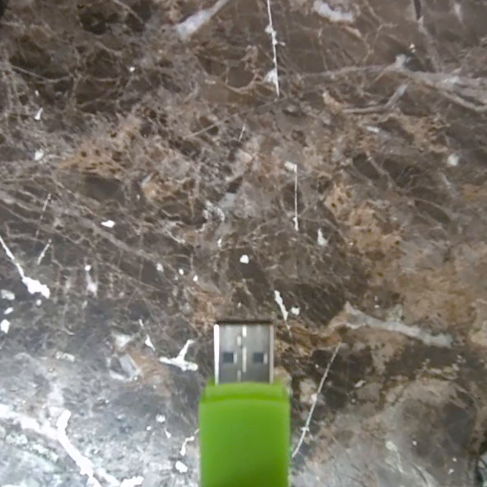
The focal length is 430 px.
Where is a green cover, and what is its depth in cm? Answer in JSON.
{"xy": [243, 410], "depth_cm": 8.7}
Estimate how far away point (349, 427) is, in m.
0.161
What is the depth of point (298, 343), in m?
0.160
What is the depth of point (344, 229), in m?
0.161
